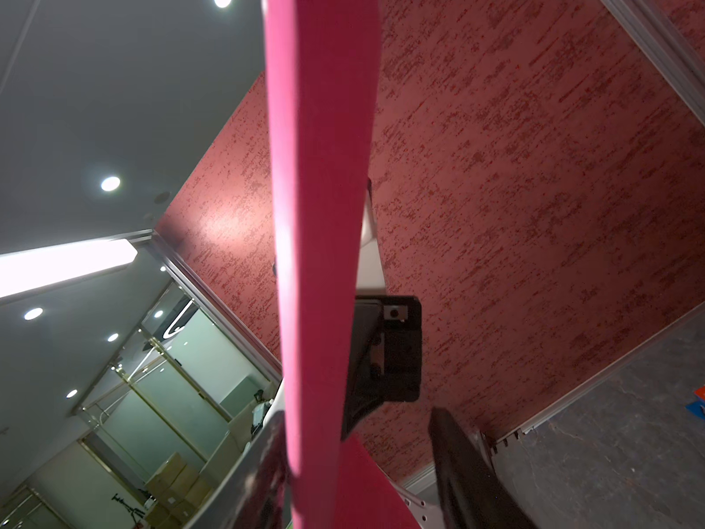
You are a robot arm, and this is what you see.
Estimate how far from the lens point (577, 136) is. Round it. 22 inches
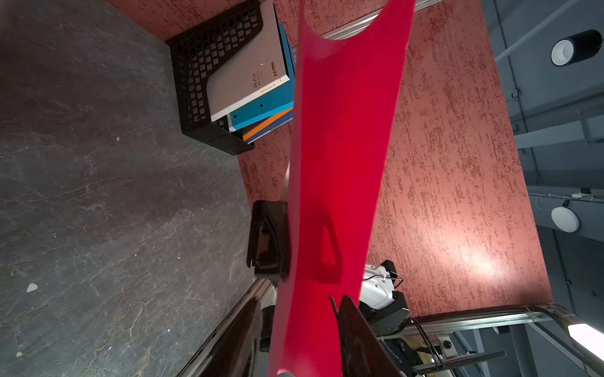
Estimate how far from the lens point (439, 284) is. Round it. 30 inches
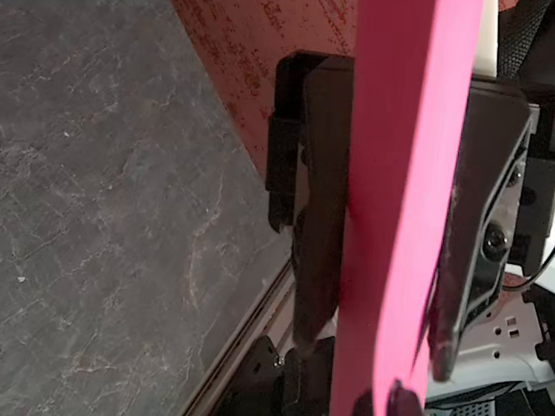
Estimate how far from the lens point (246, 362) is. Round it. 28 inches
